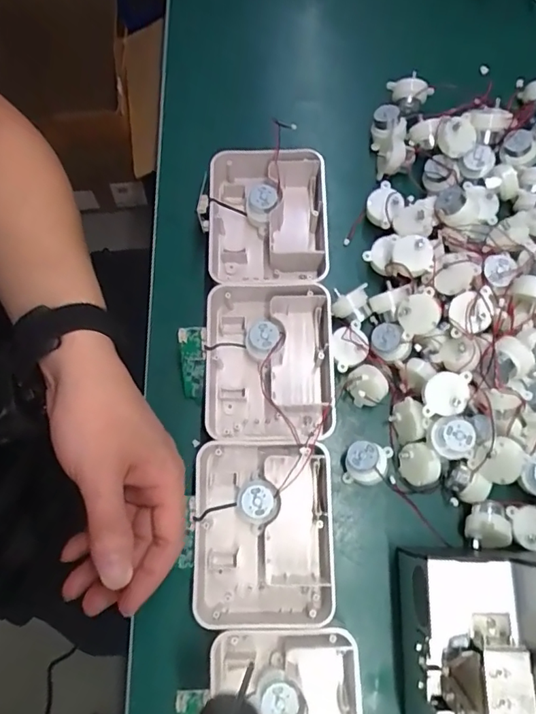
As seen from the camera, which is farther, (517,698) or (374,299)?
(374,299)

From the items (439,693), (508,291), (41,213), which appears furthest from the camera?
(508,291)

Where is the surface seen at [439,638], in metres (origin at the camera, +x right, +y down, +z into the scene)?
(0.104, 0.172, 0.308)

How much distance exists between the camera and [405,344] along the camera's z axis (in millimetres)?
413

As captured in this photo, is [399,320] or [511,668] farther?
[399,320]

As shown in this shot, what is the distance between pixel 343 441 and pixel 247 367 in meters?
0.10

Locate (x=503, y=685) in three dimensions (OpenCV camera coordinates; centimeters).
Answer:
(13.0, 18.2, 27.9)

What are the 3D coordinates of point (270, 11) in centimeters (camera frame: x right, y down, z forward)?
(0.4, -56.7, 84.0)

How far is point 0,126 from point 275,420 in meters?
0.30

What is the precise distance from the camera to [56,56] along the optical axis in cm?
118.0

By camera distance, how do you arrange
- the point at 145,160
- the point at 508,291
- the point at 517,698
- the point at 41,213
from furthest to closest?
the point at 145,160 > the point at 508,291 > the point at 41,213 > the point at 517,698

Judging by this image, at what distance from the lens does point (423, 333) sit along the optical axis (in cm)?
40.8

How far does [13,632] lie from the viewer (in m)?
1.06

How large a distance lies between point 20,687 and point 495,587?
41.82 inches

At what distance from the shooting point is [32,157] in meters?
0.37

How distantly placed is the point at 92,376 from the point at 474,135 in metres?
0.39

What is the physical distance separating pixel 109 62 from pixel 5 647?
4.087 ft

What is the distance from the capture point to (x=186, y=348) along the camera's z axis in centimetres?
40.8

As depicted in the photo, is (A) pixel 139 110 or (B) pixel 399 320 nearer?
(B) pixel 399 320

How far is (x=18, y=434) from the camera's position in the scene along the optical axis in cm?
32.7

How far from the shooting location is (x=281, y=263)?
17.35 inches

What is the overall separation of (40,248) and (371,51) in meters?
0.67

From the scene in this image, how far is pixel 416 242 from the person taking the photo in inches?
16.19
